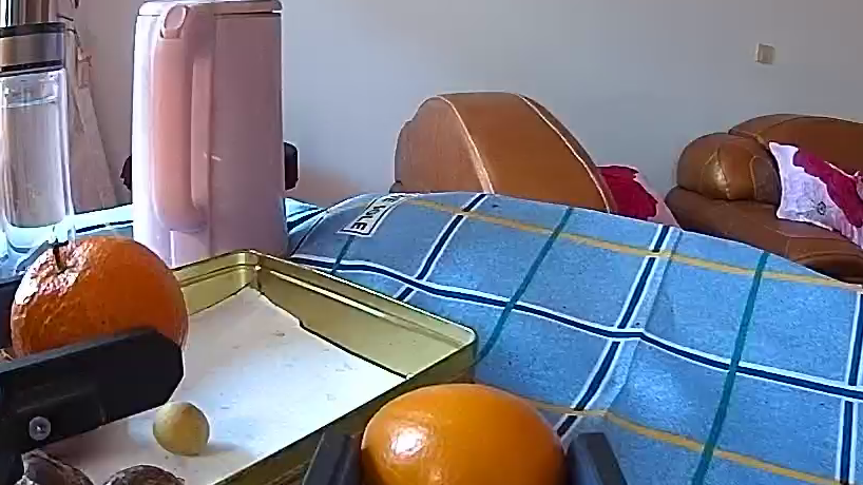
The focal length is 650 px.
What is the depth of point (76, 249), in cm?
13.5
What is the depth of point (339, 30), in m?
2.36
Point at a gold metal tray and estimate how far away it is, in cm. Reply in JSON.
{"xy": [413, 345], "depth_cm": 34.9}
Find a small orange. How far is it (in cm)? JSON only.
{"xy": [465, 478], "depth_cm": 10.3}
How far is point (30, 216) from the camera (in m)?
0.38
